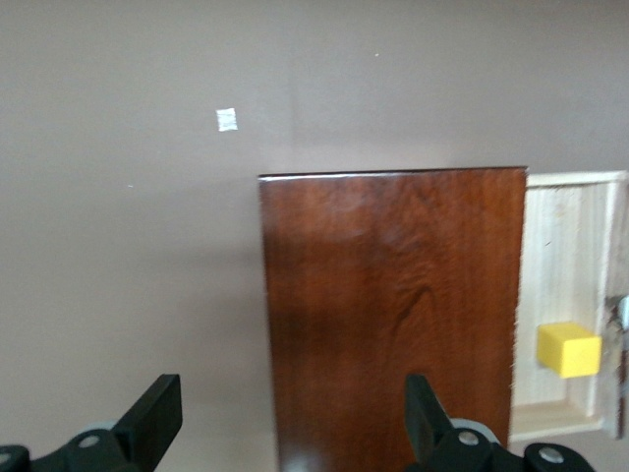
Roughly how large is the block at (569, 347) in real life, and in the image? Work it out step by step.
Actual size ≈ 7.0 cm
Edges: (569, 322), (569, 377)
Size in pixels = 377 − 322 = 55 px
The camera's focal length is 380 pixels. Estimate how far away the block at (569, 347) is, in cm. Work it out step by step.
Depth = focal length × actual size ÷ size in pixels = 380 × 7.0 ÷ 55 = 48.4 cm
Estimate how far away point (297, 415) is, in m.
0.390
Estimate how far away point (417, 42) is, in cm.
52.9
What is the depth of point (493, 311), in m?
0.385
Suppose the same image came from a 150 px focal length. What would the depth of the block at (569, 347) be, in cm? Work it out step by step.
Depth = focal length × actual size ÷ size in pixels = 150 × 7.0 ÷ 55 = 19.1 cm
